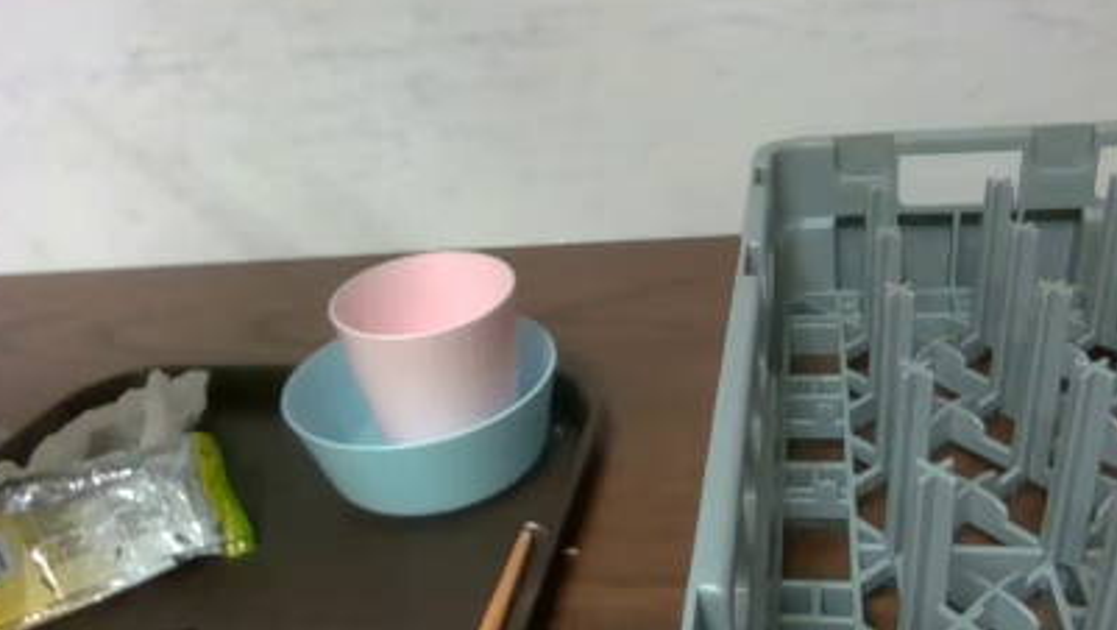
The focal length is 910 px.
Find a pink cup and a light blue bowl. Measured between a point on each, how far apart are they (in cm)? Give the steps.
Pink cup: at (405, 358), depth ≈ 34.3 cm
Light blue bowl: at (405, 478), depth ≈ 36.0 cm
Gap in the image plane ≈ 4.8 cm
Depth gap = 36.0 − 34.3 = 1.7 cm
Straight-line distance = √(gap in the image plane² + depth gap²) = √(4.8² + 1.7²) = 5.1 cm
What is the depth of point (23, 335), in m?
0.586
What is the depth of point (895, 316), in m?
0.327
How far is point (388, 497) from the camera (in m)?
0.368
